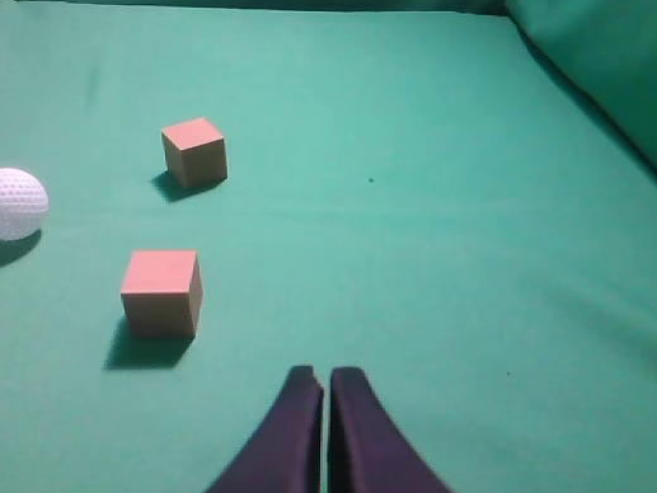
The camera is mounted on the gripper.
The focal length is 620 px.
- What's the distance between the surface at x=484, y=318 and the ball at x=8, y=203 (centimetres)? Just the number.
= 24.4
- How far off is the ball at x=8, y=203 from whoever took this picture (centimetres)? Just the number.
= 31.4
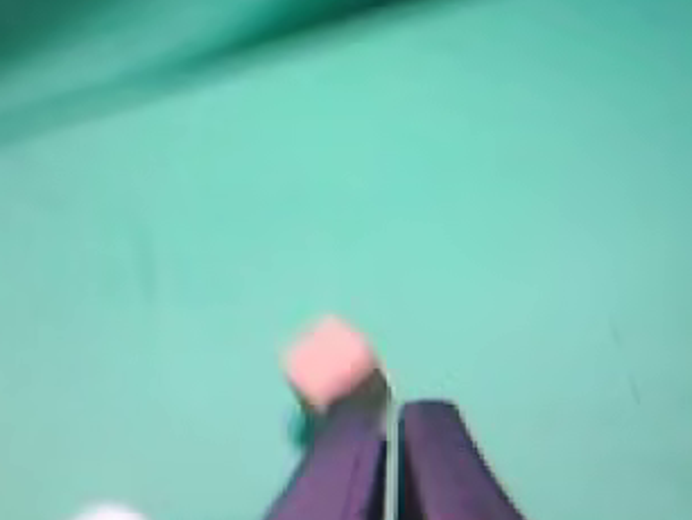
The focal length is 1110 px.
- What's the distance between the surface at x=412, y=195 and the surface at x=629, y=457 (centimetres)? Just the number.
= 15.2
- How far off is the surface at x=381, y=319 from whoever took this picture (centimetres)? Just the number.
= 43.5
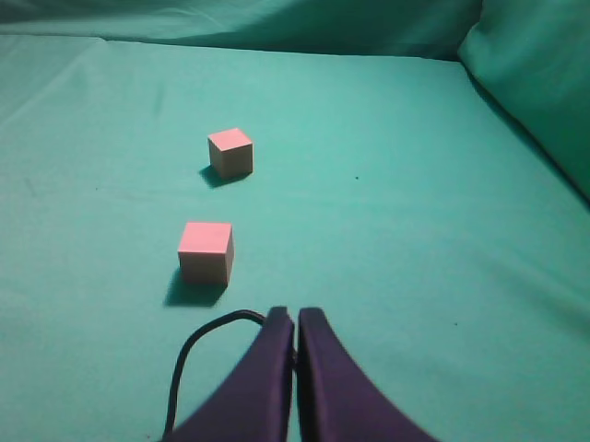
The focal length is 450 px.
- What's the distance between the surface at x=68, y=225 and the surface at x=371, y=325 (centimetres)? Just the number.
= 23.1
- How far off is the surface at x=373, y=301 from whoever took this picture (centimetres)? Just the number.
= 28.8
